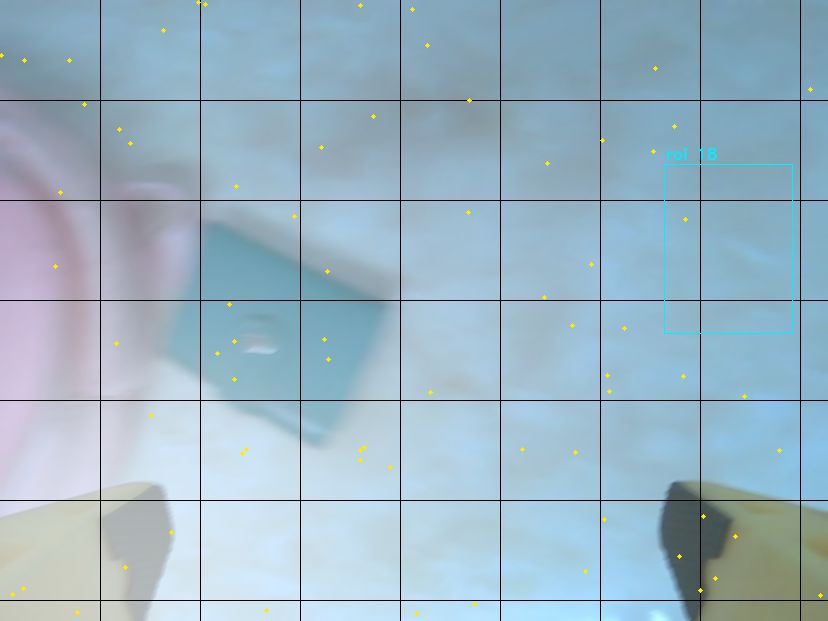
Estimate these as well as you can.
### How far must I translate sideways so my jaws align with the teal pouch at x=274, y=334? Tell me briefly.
Close to 6.7 centimeters left.

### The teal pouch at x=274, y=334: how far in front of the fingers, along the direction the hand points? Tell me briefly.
Roughly 14.9 centimeters ahead of the tips.

